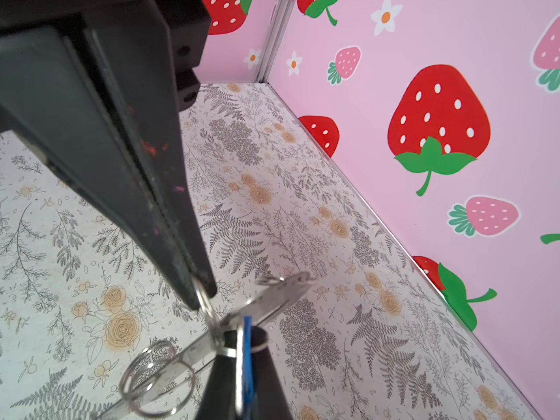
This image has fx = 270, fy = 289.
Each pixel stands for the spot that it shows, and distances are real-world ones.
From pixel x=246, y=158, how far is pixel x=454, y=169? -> 39.5 centimeters
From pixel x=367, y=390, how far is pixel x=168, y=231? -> 42.5 centimeters
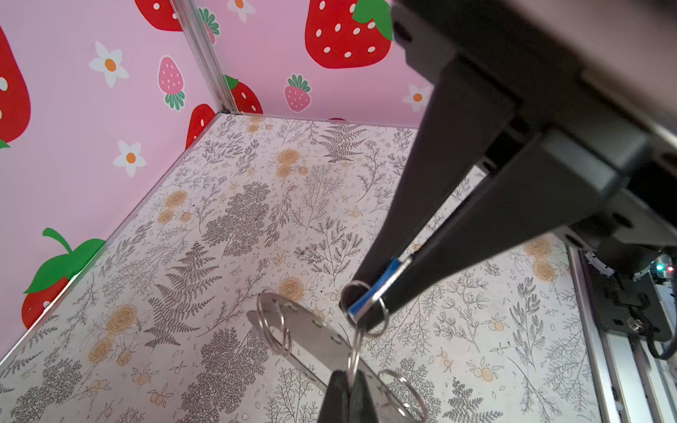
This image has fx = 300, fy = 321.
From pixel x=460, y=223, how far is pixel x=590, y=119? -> 3.6 centimeters
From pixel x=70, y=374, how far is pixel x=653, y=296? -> 73.4 centimeters
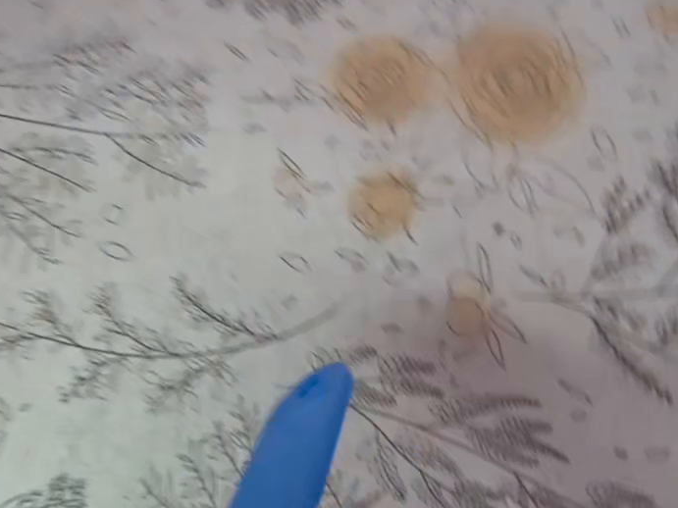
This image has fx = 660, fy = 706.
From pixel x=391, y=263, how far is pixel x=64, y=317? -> 10.0 centimeters
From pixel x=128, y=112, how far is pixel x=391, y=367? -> 11.3 centimeters
